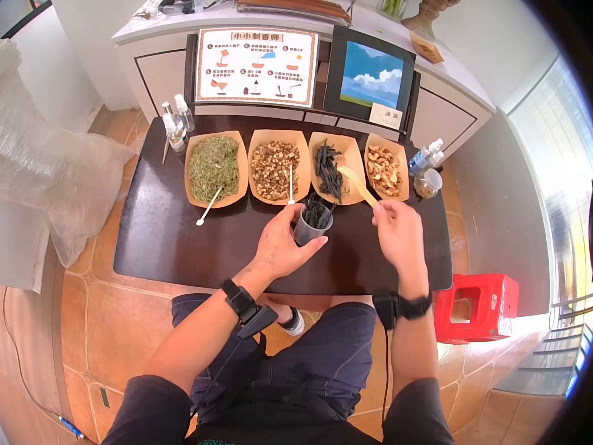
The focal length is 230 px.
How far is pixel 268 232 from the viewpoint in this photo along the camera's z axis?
362 mm

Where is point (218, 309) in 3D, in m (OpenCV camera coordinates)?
(-0.114, 0.129, 0.306)

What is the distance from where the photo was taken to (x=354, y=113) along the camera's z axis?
537 mm

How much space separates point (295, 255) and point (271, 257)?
37 millimetres

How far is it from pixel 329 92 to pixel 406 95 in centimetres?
22.9

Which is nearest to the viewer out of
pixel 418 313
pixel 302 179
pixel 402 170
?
pixel 418 313

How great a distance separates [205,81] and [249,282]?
48.1cm

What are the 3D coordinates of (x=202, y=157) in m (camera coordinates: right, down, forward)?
(-0.178, -0.129, 0.401)

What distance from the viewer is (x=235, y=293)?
324 millimetres

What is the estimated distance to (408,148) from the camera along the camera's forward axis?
0.59 m

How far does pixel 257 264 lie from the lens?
35.4 centimetres

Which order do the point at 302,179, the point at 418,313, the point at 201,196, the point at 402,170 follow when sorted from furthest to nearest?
the point at 402,170, the point at 302,179, the point at 201,196, the point at 418,313

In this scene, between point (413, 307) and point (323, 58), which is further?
point (323, 58)

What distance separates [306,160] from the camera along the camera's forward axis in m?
0.45

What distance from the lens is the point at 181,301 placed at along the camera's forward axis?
439 millimetres

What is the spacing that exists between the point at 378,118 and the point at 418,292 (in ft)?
1.51

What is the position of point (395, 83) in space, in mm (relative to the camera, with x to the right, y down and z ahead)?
(284, -372, 491)

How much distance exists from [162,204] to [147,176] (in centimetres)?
9.1

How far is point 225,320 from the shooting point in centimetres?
30.7

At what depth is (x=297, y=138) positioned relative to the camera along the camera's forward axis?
47.1cm

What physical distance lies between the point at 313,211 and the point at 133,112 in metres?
1.43

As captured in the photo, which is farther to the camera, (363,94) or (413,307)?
(363,94)
